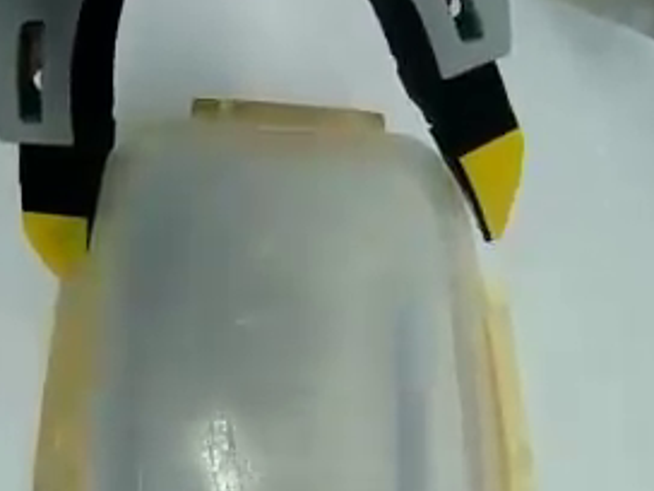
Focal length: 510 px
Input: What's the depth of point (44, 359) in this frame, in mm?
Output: 172 mm.
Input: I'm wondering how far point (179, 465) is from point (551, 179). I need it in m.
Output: 0.26 m.
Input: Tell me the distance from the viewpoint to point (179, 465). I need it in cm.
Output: 14 cm.
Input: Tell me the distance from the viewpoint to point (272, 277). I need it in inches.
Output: 7 in.
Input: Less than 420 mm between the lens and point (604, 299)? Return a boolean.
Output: True
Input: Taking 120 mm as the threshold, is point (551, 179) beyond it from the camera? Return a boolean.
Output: True
